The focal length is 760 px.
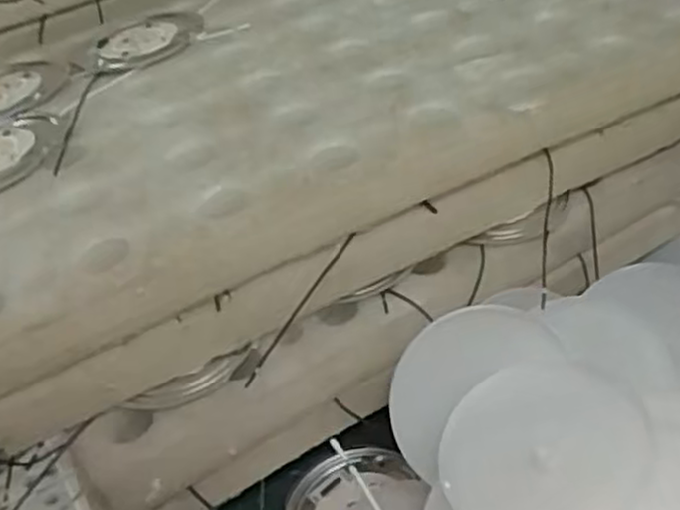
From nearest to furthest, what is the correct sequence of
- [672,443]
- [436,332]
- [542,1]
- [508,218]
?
[672,443] < [436,332] < [508,218] < [542,1]

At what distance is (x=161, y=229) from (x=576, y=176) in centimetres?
28.1

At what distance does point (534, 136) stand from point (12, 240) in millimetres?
321

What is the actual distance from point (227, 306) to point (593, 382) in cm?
21.2

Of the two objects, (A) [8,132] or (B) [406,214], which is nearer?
(B) [406,214]

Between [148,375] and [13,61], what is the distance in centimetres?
34.9

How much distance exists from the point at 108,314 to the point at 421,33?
322mm

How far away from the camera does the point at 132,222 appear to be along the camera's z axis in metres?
0.440

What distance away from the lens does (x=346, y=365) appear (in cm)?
46.3

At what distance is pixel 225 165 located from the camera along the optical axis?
0.467 m

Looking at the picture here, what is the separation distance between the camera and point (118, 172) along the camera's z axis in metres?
0.488

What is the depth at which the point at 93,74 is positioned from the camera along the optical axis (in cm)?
60.6

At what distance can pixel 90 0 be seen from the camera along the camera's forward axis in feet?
2.276

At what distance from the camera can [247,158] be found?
1.528 ft

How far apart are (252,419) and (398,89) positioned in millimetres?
238

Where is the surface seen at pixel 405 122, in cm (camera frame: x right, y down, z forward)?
(4.1, -8.3, 47.3)

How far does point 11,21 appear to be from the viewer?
2.200ft

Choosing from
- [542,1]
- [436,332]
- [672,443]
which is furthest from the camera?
[542,1]

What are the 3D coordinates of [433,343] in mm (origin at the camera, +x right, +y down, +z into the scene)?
(54, 50, 430)

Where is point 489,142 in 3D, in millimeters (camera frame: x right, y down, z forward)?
(91, -69, 460)

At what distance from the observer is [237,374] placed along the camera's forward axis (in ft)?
1.474

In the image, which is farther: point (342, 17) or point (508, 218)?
point (342, 17)
